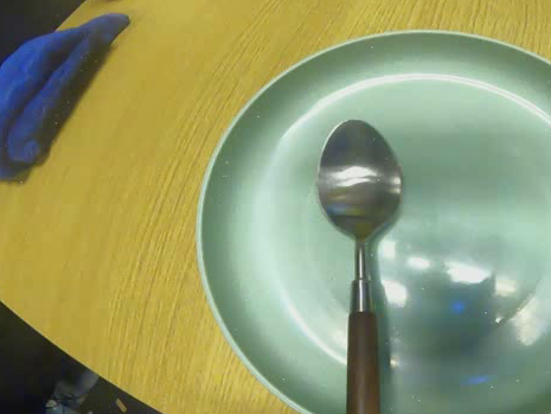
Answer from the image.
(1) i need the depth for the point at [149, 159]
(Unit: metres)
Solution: 0.253 metres
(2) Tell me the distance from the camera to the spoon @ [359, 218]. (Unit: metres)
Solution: 0.168 metres
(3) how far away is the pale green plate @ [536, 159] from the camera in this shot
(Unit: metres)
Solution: 0.155 metres
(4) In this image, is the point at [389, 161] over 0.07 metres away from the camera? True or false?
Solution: true
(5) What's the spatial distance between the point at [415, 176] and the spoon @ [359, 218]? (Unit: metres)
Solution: 0.038 metres
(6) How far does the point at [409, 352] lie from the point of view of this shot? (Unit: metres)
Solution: 0.149 metres
